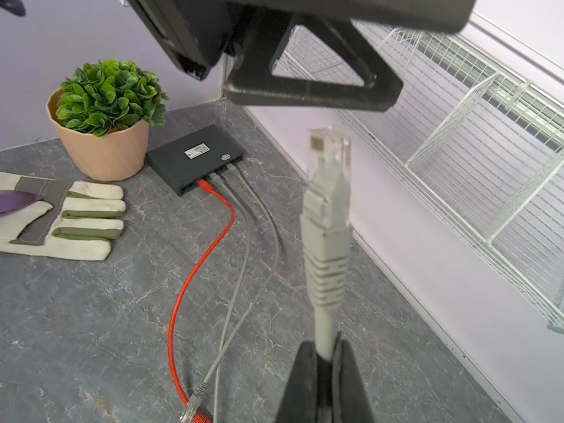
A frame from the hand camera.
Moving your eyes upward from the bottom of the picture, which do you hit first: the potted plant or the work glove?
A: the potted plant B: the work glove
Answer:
B
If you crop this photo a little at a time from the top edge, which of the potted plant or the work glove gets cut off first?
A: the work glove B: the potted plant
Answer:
B
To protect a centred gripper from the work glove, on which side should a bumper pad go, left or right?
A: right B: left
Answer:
B
